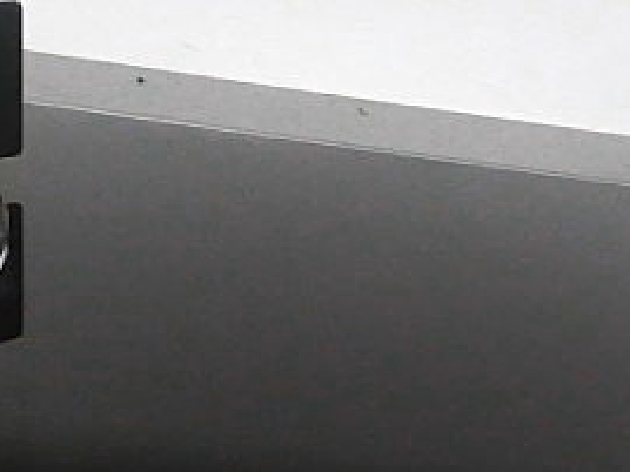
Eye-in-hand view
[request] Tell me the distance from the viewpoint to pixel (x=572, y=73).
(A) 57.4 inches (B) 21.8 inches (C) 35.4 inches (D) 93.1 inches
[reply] (B) 21.8 inches
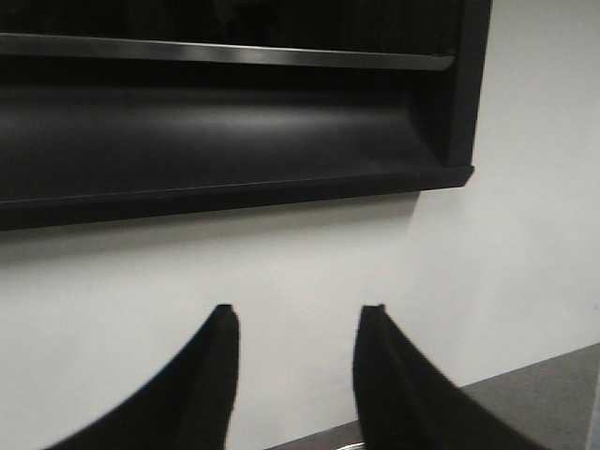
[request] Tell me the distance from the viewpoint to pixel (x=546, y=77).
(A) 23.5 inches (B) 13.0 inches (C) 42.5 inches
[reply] (A) 23.5 inches
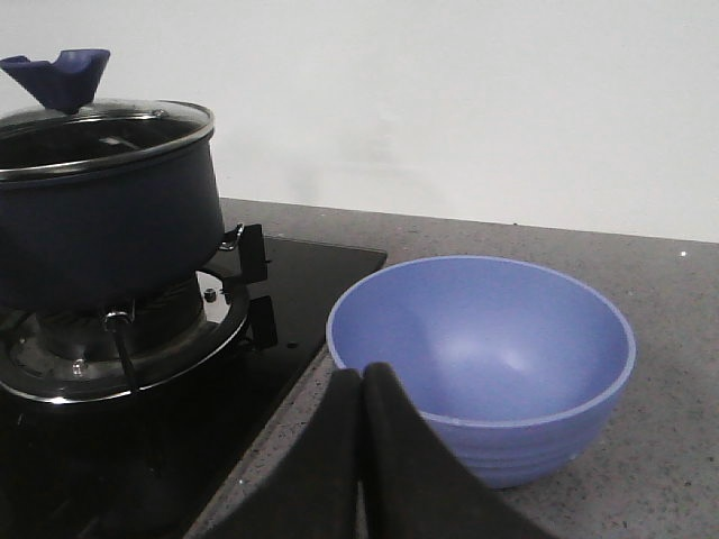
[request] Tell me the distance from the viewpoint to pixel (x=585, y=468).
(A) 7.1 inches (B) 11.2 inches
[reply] (B) 11.2 inches
